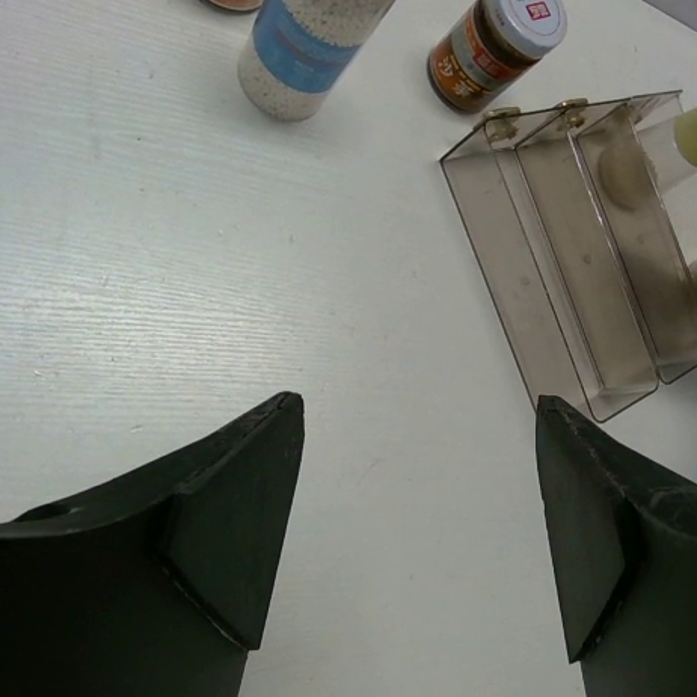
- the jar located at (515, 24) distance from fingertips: 335 mm
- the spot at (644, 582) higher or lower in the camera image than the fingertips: lower
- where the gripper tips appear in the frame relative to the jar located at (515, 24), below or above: below
